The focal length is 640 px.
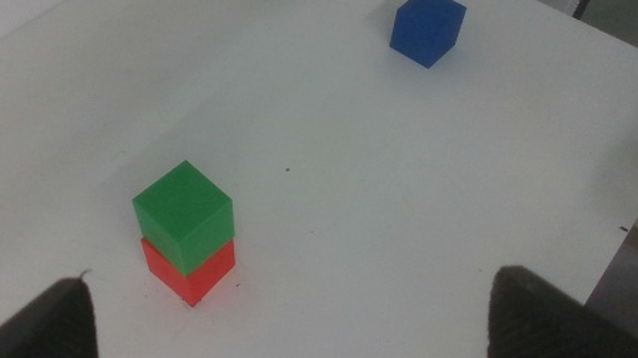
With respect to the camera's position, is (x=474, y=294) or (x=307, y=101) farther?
(x=307, y=101)

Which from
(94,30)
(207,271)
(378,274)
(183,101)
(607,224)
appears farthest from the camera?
(94,30)

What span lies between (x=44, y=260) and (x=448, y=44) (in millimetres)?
437

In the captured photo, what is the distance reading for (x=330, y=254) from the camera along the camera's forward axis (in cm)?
53.9

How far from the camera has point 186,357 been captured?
1.595 feet

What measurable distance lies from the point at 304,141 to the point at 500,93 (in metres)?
0.20

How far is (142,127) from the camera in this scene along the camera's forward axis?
61.0 cm

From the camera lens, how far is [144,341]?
492 millimetres

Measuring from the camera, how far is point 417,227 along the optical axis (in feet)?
1.83

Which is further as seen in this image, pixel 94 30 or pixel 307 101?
pixel 94 30

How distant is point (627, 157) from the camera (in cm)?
60.5

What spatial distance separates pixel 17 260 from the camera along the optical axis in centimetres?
52.7

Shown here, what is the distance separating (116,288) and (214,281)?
0.08 m

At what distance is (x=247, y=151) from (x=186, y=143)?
0.195 ft

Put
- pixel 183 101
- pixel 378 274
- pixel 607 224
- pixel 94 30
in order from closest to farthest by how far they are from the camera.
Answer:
pixel 378 274
pixel 607 224
pixel 183 101
pixel 94 30

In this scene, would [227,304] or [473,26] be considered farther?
[473,26]

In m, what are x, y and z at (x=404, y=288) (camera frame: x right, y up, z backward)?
(0.068, -0.088, -0.525)

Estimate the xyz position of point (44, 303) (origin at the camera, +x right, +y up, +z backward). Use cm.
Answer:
(-4.3, -2.0, -10.1)

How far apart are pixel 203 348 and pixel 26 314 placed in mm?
410

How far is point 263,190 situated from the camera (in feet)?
1.88

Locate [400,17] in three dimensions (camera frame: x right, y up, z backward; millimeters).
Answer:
(81, 161, -646)

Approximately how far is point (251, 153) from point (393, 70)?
6.85 inches

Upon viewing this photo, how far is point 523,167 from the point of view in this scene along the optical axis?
1.952ft
